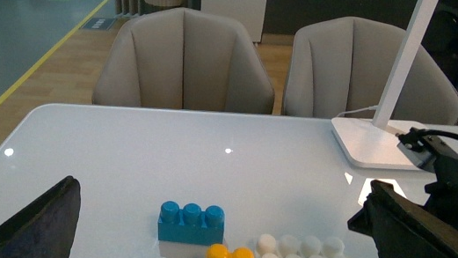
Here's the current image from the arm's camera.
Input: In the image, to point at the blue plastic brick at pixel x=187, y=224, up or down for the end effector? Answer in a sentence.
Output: In the camera picture, the jaws need to travel toward the blue plastic brick at pixel x=187, y=224 by going down.
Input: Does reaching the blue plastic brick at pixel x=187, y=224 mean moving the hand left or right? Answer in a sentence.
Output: Relative to the end effector, the blue plastic brick at pixel x=187, y=224 falls on the left.
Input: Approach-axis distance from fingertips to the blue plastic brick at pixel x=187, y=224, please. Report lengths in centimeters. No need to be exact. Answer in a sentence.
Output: The along-axis distance from the fingertips to the blue plastic brick at pixel x=187, y=224 works out to 28 centimetres.
